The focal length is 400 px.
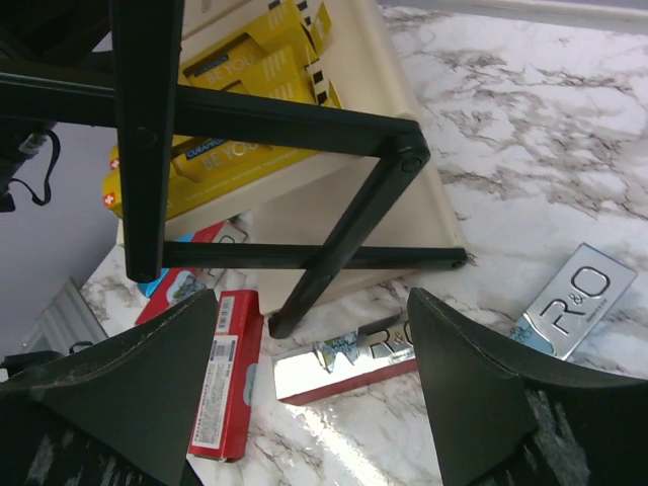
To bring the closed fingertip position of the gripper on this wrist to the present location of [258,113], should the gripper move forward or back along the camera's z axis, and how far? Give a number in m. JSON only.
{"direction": "forward", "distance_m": 0.056}

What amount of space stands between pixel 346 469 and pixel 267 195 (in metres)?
0.285

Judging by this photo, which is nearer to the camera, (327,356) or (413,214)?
(327,356)

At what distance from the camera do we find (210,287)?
560 mm

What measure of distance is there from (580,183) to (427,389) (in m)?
0.380

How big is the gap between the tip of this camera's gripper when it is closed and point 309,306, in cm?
25.6

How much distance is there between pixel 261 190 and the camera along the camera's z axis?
0.912ft

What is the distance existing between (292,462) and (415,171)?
335 millimetres

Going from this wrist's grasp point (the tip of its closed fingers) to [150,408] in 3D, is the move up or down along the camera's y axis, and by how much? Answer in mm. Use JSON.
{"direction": "down", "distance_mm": 19}

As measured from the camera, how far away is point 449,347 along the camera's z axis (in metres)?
0.101

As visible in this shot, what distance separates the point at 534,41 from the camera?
0.503 meters

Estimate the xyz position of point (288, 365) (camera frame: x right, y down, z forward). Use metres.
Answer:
(-0.041, 0.126, 0.418)

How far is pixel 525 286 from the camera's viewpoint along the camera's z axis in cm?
38.9

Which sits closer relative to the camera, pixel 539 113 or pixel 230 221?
pixel 539 113

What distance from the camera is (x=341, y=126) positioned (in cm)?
22.4

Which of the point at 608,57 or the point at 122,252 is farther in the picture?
the point at 122,252

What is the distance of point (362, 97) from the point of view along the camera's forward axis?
26.1 centimetres

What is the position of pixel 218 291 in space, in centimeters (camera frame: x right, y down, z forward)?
(-15.0, 6.4, 55.0)

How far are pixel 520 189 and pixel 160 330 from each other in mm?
424

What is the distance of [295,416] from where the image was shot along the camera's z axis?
43.6 centimetres

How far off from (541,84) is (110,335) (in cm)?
69.9

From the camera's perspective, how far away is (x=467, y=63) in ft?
1.751

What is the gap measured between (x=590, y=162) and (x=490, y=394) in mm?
429

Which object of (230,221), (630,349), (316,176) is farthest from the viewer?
(230,221)

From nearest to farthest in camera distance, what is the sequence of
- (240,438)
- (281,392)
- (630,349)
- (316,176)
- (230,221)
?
(316,176), (630,349), (281,392), (240,438), (230,221)

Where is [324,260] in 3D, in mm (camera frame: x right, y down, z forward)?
(-2, 13, 333)

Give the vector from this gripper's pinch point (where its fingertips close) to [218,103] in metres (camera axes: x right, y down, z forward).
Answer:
(-0.048, -0.090, 0.048)
